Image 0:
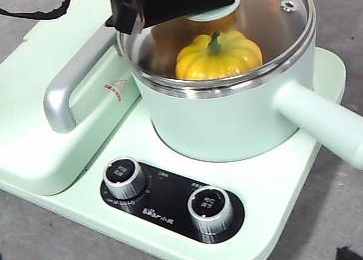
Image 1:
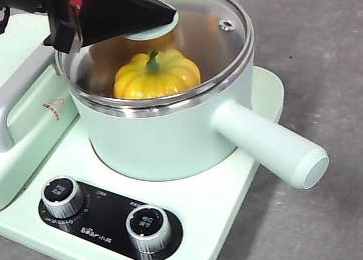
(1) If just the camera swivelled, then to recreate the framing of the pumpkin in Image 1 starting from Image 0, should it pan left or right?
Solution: right
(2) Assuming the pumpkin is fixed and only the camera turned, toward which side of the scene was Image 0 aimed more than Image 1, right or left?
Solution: left
